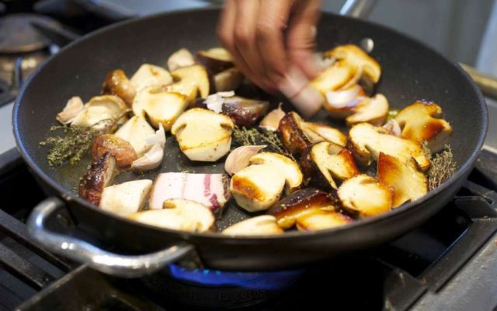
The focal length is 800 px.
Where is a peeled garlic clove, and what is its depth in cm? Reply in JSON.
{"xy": [241, 158], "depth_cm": 52.3}
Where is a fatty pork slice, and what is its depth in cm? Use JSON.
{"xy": [191, 190], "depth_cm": 49.5}
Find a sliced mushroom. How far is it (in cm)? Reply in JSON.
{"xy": [384, 144], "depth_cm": 53.0}
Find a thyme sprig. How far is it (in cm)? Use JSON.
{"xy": [73, 141], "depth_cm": 53.5}
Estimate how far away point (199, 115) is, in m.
0.546
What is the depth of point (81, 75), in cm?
59.9
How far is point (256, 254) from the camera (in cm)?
41.7
